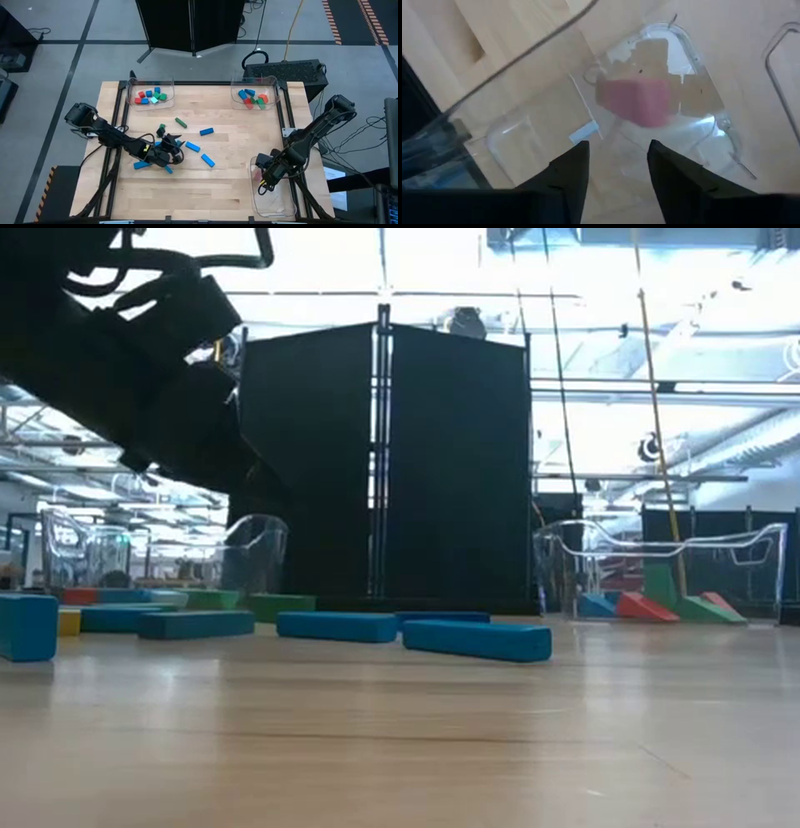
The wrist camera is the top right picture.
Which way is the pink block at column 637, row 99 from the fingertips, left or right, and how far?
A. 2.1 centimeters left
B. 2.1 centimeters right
B
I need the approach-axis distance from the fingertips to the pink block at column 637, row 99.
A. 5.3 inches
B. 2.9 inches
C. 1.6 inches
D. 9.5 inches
B
